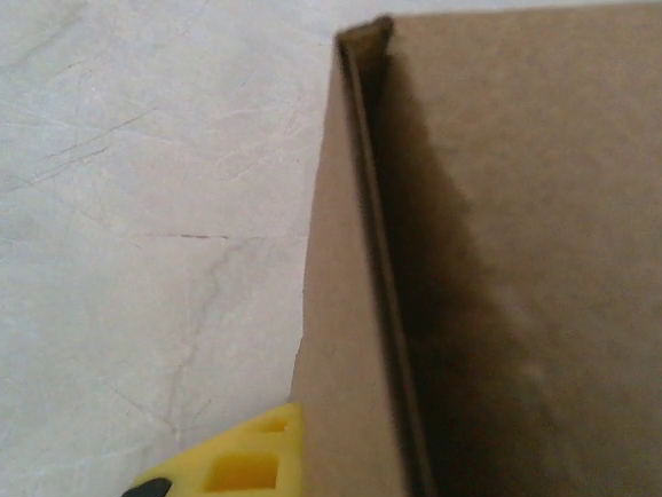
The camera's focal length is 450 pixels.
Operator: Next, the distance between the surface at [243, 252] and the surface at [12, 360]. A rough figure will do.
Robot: About 83 millimetres
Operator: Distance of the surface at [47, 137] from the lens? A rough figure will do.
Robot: About 171 millimetres
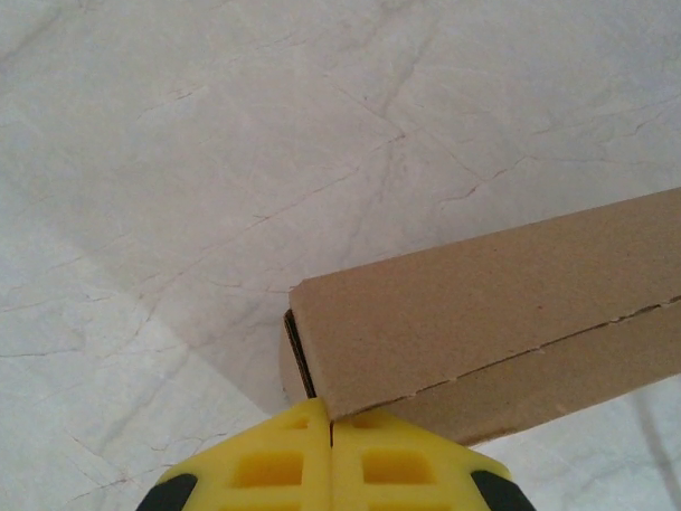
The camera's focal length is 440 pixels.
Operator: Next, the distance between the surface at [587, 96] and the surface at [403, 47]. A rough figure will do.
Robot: About 133 millimetres
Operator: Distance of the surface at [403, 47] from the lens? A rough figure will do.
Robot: About 272 millimetres
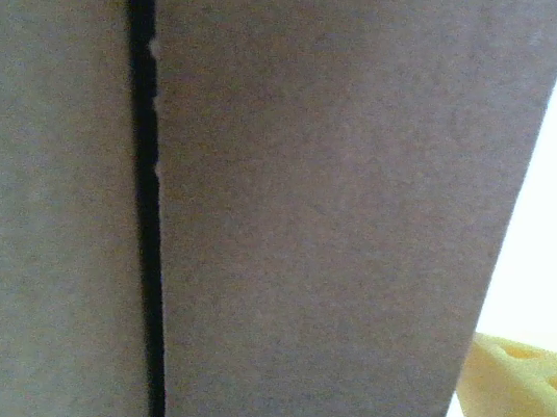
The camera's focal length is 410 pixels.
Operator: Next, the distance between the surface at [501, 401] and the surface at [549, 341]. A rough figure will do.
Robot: About 190 millimetres
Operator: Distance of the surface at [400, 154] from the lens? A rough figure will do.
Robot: About 50 millimetres
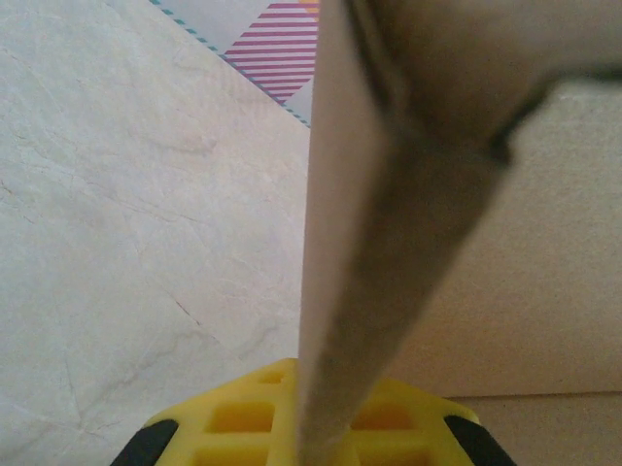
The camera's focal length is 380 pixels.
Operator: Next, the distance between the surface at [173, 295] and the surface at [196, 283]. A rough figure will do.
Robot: About 17 millimetres
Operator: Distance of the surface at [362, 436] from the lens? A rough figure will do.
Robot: About 58 millimetres
